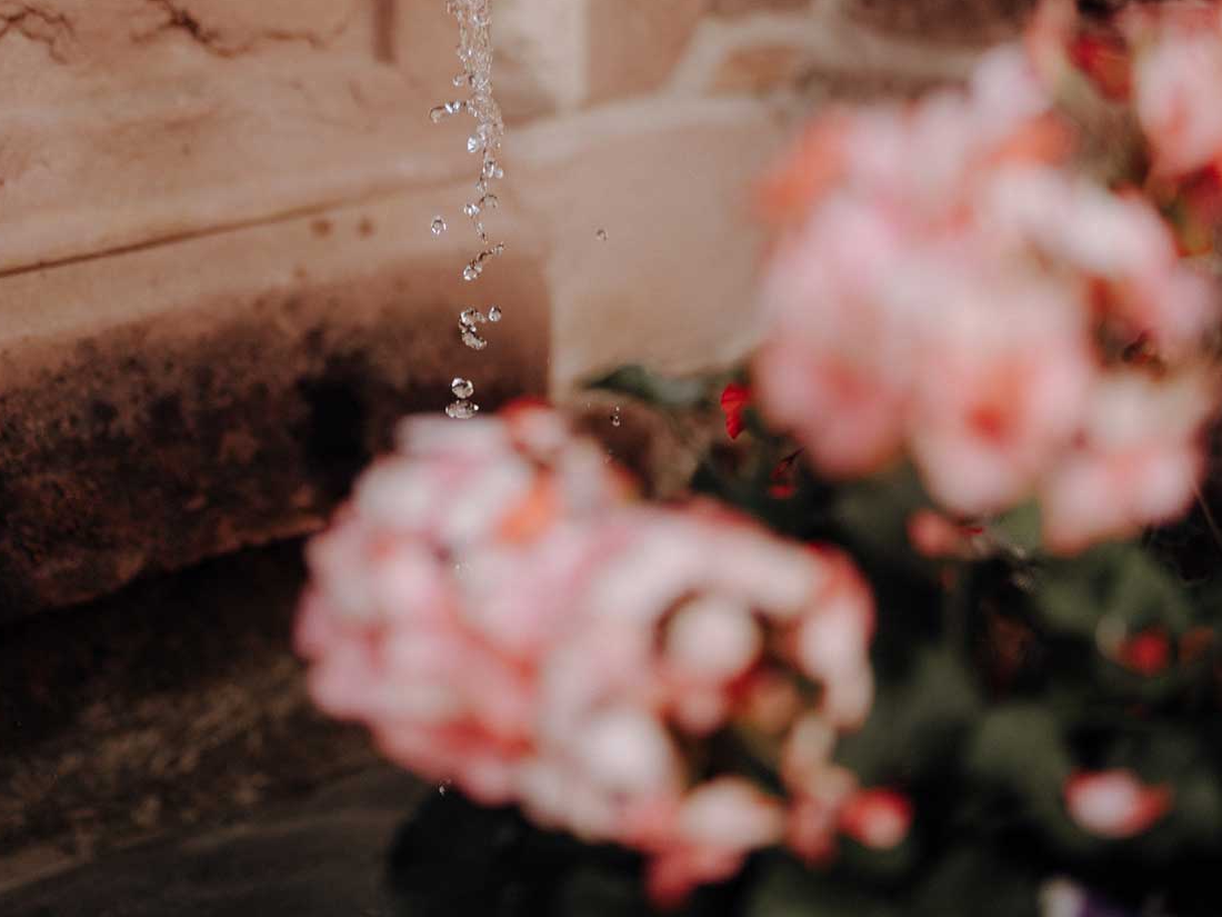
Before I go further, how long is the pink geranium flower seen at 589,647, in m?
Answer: 0.152 m
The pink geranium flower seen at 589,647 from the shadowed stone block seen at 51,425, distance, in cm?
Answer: 45.1 cm
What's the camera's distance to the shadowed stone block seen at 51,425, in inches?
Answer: 44.1 in
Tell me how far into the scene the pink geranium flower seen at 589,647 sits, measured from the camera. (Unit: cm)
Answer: 71.2 cm
